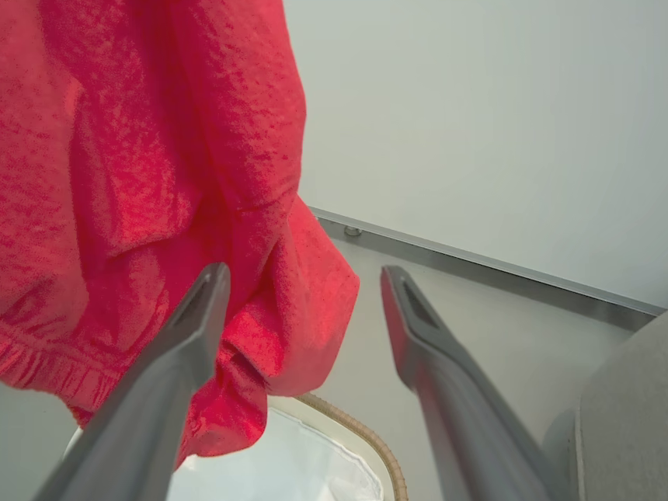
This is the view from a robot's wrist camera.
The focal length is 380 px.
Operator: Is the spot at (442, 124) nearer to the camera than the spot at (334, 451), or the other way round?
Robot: The spot at (334, 451).
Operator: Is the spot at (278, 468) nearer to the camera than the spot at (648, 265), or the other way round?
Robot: The spot at (278, 468).
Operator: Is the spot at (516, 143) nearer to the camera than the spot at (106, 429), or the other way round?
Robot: The spot at (106, 429).
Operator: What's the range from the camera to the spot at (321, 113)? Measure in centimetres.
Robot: 64.7 centimetres.
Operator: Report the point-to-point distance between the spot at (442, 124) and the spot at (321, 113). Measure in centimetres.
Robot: 19.8 centimetres.
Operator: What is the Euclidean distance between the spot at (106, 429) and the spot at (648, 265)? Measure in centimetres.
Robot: 74.9 centimetres.
